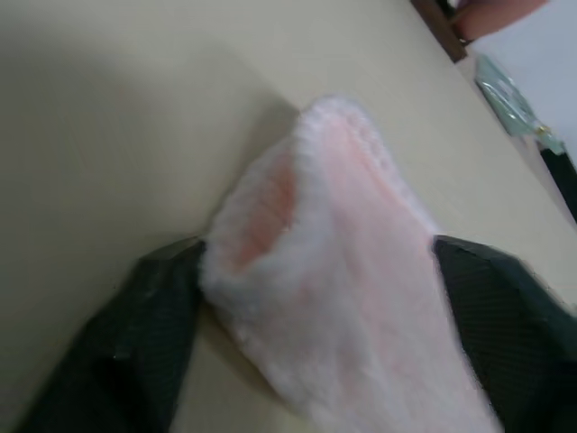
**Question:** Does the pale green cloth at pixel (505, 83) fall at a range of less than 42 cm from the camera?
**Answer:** No.

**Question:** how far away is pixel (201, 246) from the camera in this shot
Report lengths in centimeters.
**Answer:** 8.6 cm.

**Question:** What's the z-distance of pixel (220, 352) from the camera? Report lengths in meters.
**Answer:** 0.084 m.

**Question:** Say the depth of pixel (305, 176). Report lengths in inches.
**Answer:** 4.0 in.

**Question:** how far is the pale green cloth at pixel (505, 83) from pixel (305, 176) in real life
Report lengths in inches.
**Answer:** 26.3 in.

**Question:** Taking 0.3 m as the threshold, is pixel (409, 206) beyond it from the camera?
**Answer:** No.

